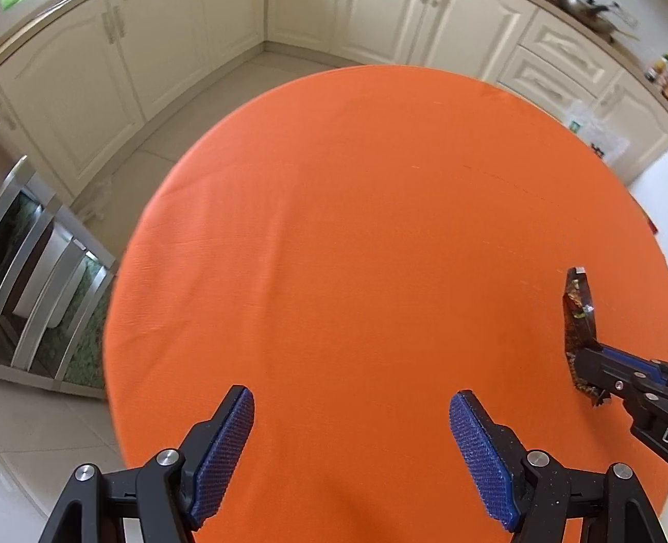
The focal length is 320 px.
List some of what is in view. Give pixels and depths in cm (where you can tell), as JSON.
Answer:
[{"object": "metal rack", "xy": [20, 269]}, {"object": "table", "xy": [349, 206], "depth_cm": 22.8}]

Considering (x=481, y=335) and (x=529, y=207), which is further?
(x=529, y=207)

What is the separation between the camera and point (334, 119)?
271mm

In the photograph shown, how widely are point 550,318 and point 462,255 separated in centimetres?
8.6

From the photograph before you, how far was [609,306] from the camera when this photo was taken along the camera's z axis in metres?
0.220

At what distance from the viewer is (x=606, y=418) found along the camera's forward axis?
0.566 ft

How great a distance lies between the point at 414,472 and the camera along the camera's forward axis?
151mm

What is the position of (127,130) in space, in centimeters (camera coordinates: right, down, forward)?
(-93.4, -66.6, 116.4)

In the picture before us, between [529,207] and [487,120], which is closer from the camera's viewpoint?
[529,207]

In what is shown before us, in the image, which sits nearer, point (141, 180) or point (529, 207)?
point (529, 207)

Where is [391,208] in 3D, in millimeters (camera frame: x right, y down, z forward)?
(41, -46, 231)

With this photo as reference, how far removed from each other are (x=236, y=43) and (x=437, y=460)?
1930 mm

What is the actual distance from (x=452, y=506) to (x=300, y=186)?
234 millimetres

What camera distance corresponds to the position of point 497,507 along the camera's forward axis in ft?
0.192

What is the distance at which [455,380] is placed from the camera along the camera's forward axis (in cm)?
17.9

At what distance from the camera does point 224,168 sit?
235mm

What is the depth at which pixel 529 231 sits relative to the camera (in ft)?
0.790

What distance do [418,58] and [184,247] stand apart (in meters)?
1.557
